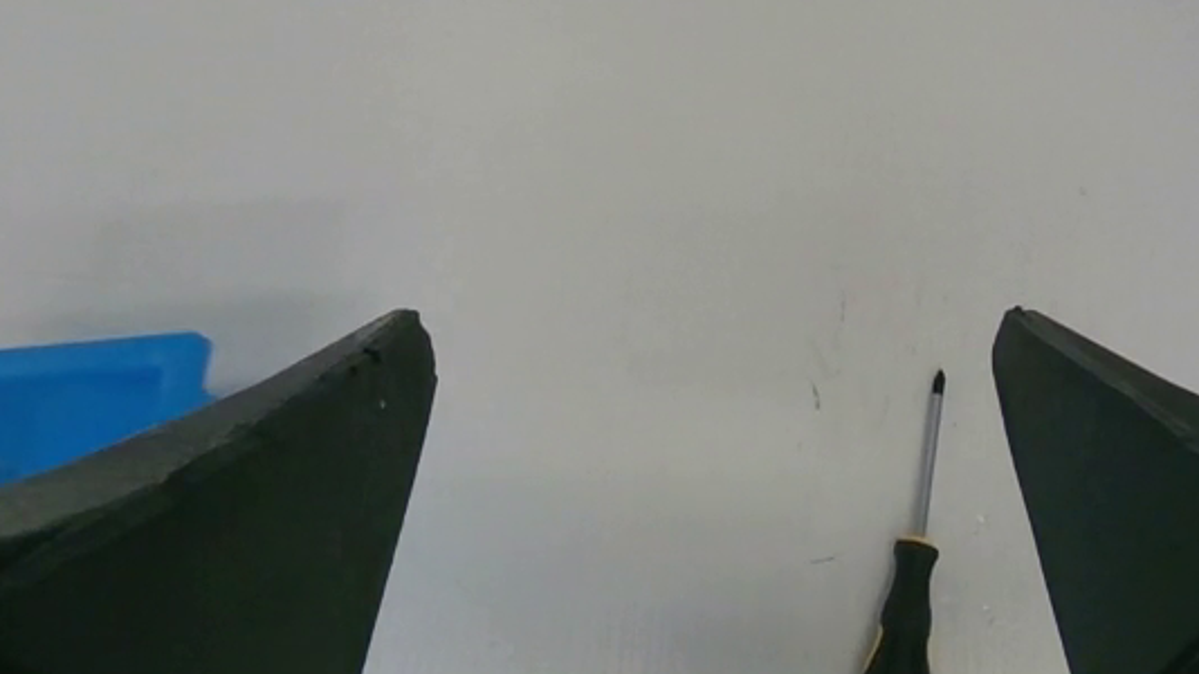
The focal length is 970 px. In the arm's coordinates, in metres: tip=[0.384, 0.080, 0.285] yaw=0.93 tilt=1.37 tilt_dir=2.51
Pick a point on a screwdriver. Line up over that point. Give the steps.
Screwdriver: at (905, 609)
Where the gripper would land: (766, 572)
Offset right in the image ≈ 0.053 m
Offset up in the image ≈ -0.017 m
Image right, in the arm's axes = (cos(yaw), sin(yaw)) = (cos(0.93), sin(0.93)) = (0.598, 0.802)
Image up, in the arm's axes = (-sin(yaw), cos(yaw)) = (-0.802, 0.598)
Move = offset right × image right + offset up × image up = 0.053 × (0.598, 0.802) + (-0.017) × (-0.802, 0.598) = (0.045, 0.032) m
Target = tip + move = (0.384, 0.080) + (0.045, 0.032) = (0.429, 0.112) m
Length of the move = √(0.045² + 0.032²) = 0.055 m
Lined up already (within 0.02 m)? 0.055 ≥ 0.02, so no
